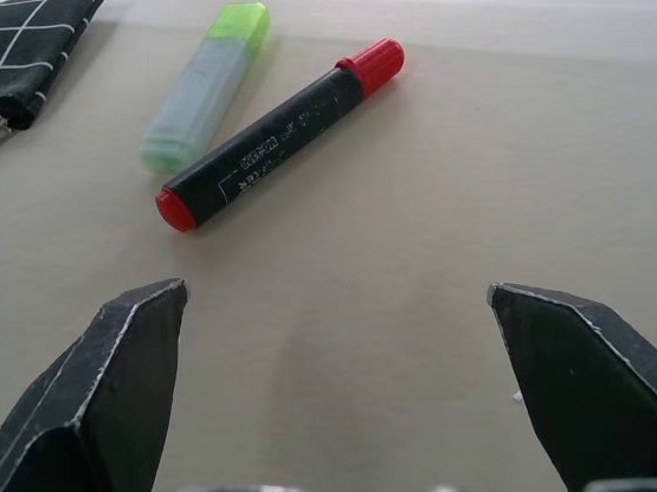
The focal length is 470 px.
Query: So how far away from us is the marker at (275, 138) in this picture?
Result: About 17.1 centimetres from the camera.
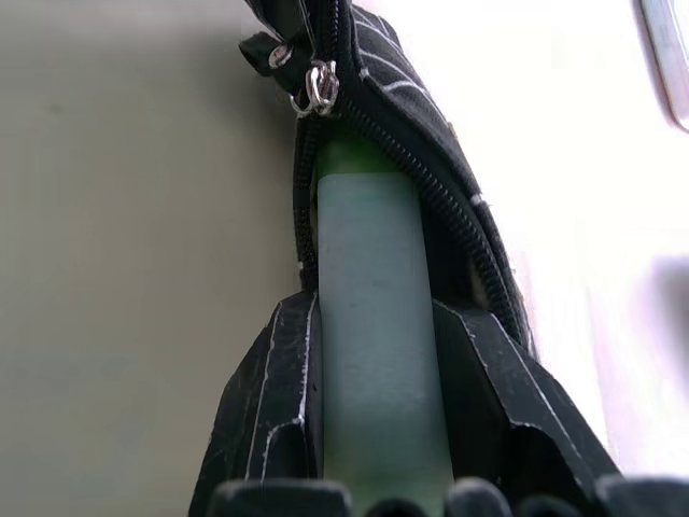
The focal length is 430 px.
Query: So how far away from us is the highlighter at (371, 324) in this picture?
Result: About 8.2 centimetres from the camera.
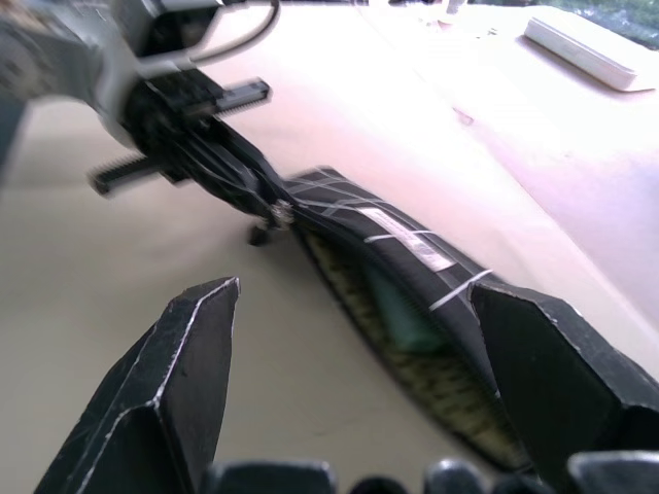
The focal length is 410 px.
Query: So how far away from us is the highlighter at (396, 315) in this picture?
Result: About 21.0 centimetres from the camera.
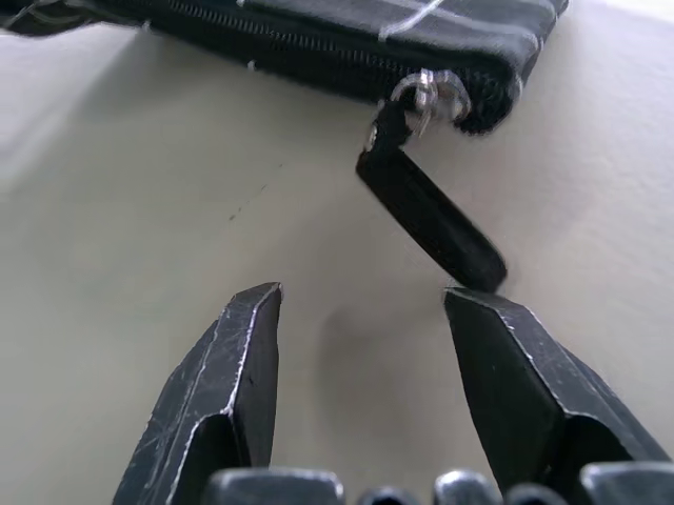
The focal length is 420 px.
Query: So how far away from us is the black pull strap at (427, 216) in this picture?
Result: About 9.7 centimetres from the camera.
